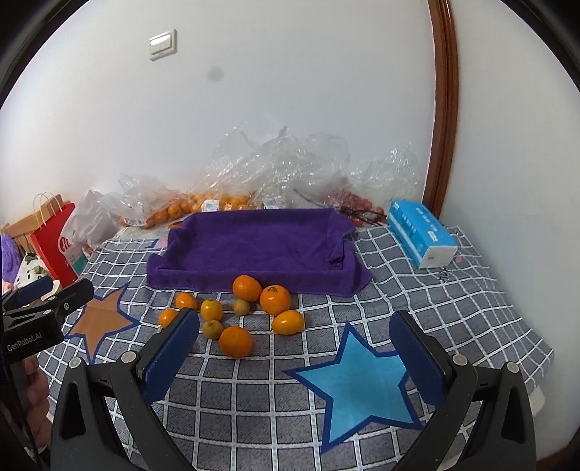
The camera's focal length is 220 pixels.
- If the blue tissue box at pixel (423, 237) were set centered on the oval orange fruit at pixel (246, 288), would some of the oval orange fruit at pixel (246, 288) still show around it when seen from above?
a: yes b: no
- b
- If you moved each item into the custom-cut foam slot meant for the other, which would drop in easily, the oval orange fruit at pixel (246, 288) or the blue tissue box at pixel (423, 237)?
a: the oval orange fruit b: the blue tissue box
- a
